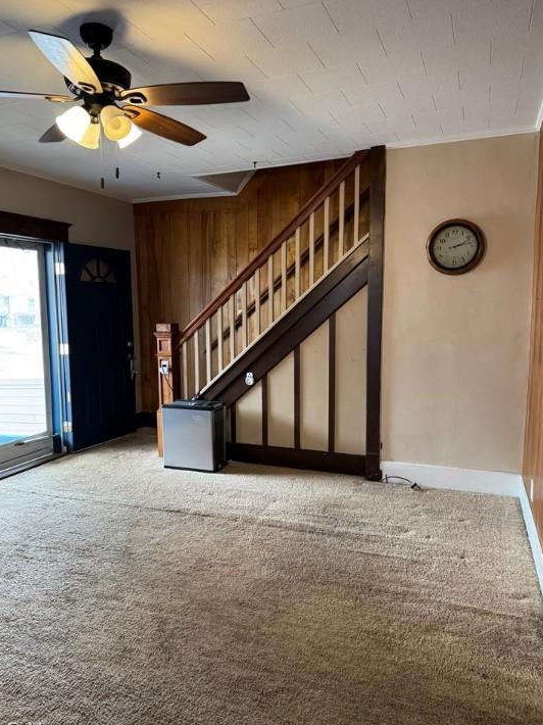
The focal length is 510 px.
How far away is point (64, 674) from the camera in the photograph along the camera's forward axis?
79.8 inches

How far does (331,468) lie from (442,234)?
2115 mm

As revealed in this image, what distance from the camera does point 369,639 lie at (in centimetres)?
225

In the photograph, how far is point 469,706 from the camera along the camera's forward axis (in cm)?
188

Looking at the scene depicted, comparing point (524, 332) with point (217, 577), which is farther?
point (524, 332)

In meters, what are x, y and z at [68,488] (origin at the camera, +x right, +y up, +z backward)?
(-1.63, -1.01, -4.05)

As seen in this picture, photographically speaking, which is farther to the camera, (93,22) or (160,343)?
(160,343)

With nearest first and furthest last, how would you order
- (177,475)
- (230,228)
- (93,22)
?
1. (93,22)
2. (177,475)
3. (230,228)

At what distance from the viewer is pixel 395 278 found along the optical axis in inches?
158

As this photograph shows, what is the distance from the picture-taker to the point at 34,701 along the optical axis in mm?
1895

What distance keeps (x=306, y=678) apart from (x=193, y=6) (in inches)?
107

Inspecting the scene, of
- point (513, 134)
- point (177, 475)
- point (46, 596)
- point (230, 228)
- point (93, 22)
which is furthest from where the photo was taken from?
point (230, 228)

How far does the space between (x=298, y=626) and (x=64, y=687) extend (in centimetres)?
100

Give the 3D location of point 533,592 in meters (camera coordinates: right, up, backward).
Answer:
(1.33, -1.17, -2.59)

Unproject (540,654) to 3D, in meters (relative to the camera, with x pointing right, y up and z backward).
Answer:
(1.13, -1.23, -2.15)

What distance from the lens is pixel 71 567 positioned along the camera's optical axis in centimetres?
283

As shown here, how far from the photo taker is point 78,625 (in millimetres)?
2328

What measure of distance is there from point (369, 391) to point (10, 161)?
11.6 feet

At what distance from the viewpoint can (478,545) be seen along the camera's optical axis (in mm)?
3079

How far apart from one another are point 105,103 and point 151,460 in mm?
3315

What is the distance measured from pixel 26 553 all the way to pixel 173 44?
2.86 m

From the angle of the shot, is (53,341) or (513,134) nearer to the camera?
(513,134)

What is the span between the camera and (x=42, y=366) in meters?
4.94
